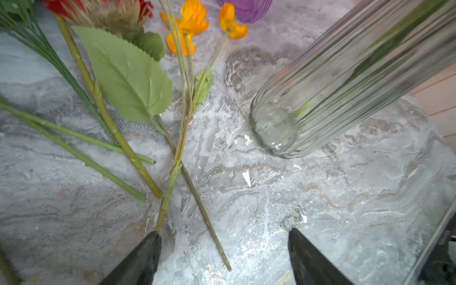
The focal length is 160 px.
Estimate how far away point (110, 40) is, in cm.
14.8
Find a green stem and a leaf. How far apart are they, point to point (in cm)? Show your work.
Green stem: pixel (56, 126), depth ≈ 15.3 cm
Leaf: pixel (135, 83), depth ≈ 16.5 cm
Offset in the image plane ≈ 8.2 cm
Depth offset = 16.5 − 15.3 = 1.2 cm
Straight-line distance = √(offset in the image plane² + depth offset²) = √(8.2² + 1.2²) = 8.3 cm
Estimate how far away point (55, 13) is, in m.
0.16
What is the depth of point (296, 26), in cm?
34.0
